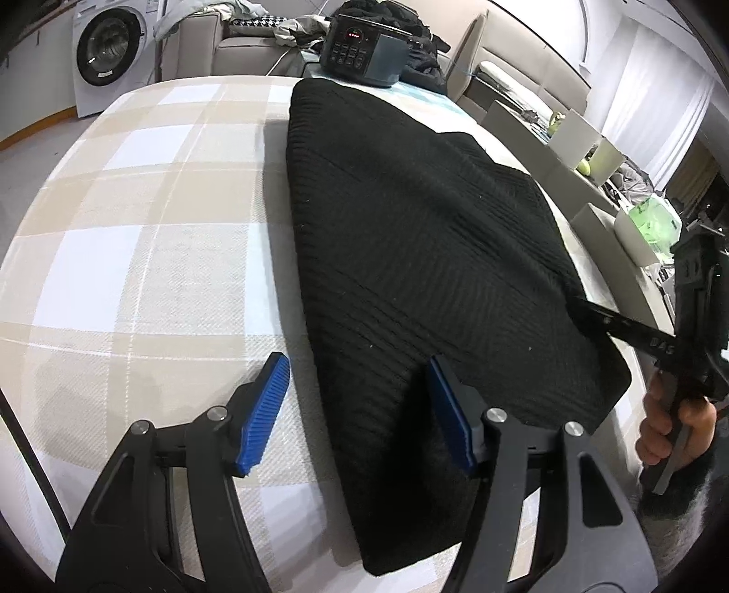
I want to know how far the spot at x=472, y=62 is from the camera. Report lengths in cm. 183.5
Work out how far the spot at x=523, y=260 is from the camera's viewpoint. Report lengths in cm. 21.1
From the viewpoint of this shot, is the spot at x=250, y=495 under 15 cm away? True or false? true
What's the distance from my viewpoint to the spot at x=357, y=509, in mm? 91
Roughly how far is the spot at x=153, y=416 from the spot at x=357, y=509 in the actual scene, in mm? 101
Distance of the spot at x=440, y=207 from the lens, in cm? 20.2
